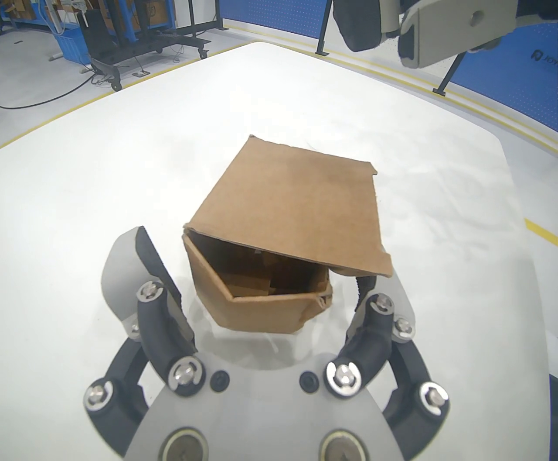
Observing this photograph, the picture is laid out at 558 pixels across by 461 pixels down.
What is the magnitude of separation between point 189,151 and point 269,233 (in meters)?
0.202

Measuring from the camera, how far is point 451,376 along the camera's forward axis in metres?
0.139

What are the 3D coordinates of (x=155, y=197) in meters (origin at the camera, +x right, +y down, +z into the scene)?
(-0.105, -0.034, 0.194)

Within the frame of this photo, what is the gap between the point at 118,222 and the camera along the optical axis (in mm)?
175

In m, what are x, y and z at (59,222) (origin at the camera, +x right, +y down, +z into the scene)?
(-0.177, -0.010, 0.168)

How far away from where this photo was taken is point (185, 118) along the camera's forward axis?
27.4cm

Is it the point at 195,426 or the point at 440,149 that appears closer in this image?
the point at 195,426

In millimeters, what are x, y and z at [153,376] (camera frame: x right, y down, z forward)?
(-68, 85, 121)

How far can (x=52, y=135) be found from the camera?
0.757ft

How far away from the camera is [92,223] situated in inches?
6.74

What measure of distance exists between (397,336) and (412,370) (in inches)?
0.46

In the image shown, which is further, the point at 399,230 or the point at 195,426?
the point at 399,230

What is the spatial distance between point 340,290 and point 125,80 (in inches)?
93.19

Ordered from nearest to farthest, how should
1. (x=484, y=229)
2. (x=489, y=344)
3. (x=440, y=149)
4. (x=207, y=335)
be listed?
(x=207, y=335) → (x=489, y=344) → (x=484, y=229) → (x=440, y=149)

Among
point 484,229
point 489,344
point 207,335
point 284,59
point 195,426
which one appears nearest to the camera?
point 195,426

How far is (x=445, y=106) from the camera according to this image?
2017 mm

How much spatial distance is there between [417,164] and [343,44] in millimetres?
3011

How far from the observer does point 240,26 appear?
2697 mm

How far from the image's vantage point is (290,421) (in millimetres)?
49

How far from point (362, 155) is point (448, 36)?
8.75 inches

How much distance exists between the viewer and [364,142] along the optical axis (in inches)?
11.68

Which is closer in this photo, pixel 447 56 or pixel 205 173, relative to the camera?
pixel 447 56

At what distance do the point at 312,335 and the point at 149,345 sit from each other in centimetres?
11.2
